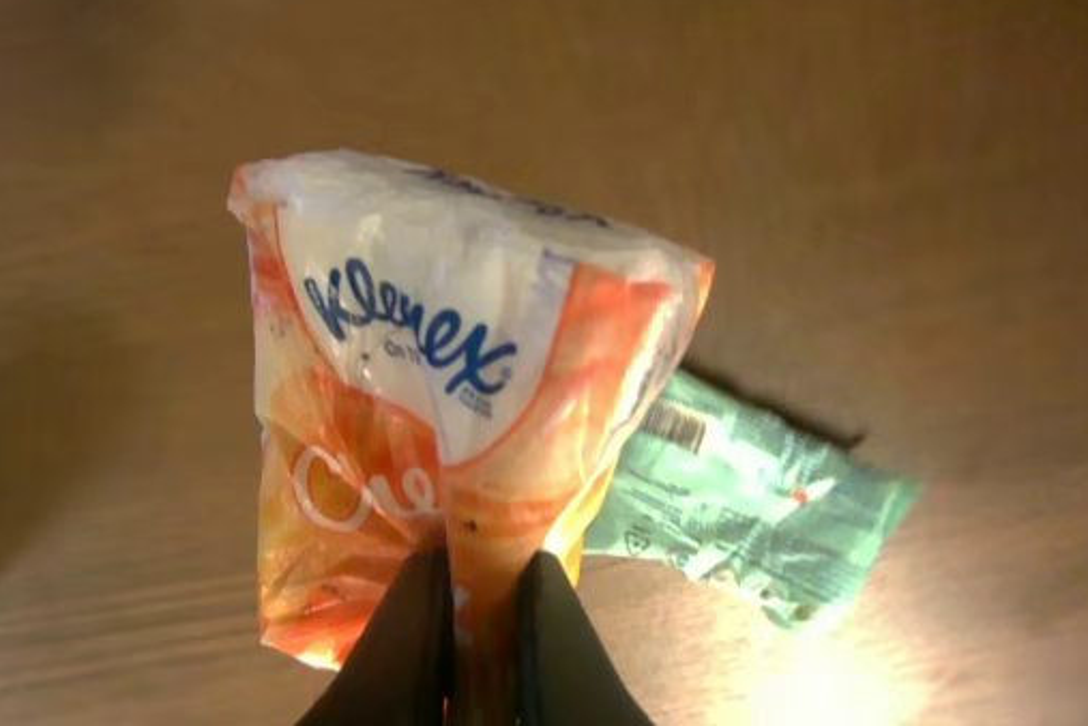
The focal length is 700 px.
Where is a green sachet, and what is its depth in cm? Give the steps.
Position in the image: (745, 503)
Endpoints: (717, 583), (791, 428)
Span in the image = sqrt((791 - 717)^2 + (583 - 428)^2) = 172 px
Real span: about 6.6 cm
Depth = focal length * real span / span in the image = 700 * 6.6 / 172 = 26.9 cm
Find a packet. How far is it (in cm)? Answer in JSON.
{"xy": [473, 316], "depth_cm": 8.0}
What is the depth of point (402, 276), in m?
0.084
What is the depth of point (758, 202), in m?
0.275
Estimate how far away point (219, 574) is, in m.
0.290
